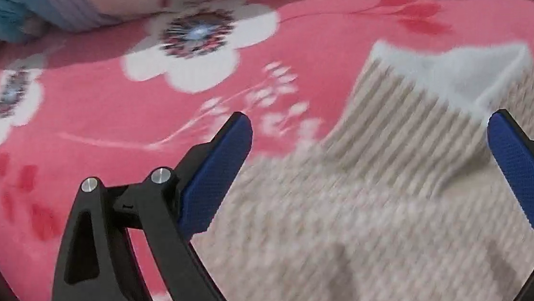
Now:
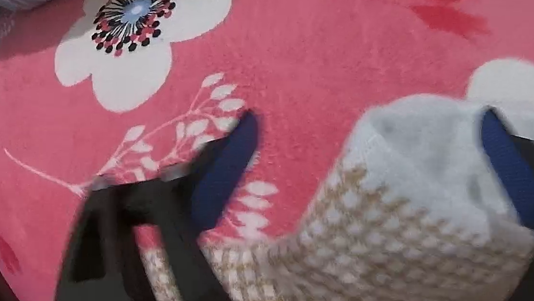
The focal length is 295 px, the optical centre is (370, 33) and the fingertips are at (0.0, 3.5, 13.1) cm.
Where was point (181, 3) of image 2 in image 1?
[238, 25]
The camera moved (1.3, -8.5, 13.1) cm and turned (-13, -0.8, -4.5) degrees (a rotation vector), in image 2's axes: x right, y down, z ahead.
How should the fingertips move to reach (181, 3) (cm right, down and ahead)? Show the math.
Same point in image 1: (238, 25)
Lens distortion: too large to triangulate
Depth by eye ≈ 26.0 cm
Right of the camera ≈ -19.7 cm
Down from the camera ≈ -3.1 cm
From the fingertips = (right, down, depth) - fingertips = (-19.7, -3.1, 26.0) - (0.0, 3.5, 13.1) = (-19.7, -6.6, 12.9) cm
Between the fingers? no
